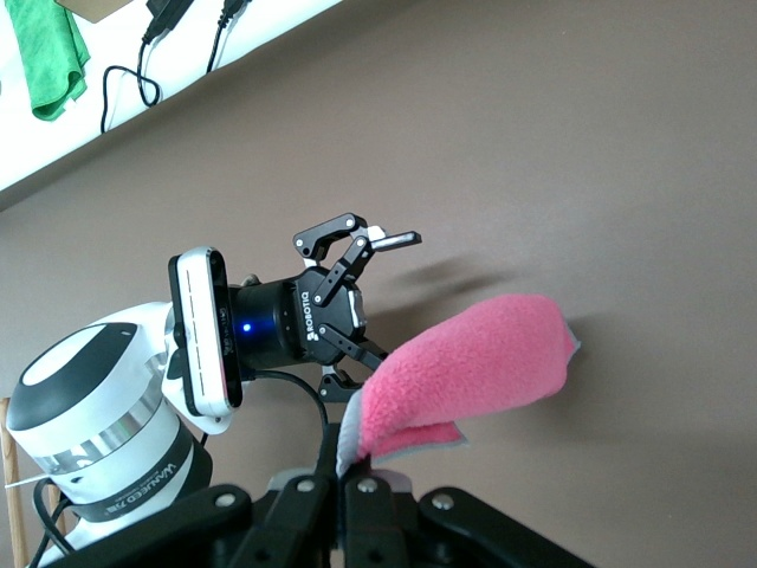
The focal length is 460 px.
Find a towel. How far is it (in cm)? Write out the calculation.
Pixel: (461, 374)
Endpoints: (421, 333), (463, 418)
Size in the image = sqrt((463 - 421)^2 + (418 - 333)^2) = 95 px
Real size: about 3.4 cm
Depth = focal length * real size / size in the image = 460 * 3.4 / 95 = 16.5 cm
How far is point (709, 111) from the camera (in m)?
0.41
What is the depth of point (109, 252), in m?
0.79
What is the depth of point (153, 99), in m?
0.76
